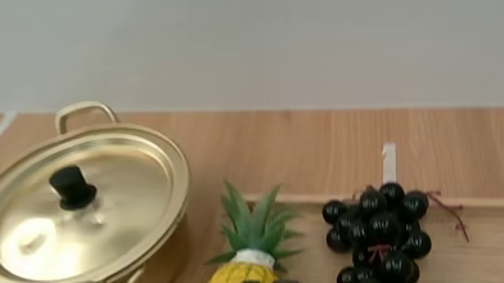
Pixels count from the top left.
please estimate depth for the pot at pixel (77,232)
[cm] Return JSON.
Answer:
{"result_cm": 35.5}
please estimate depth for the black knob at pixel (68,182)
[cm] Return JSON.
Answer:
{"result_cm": 35.7}
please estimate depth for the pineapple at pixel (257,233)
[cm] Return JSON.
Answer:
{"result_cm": 36.3}
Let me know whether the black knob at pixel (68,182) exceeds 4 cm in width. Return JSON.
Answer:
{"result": false}
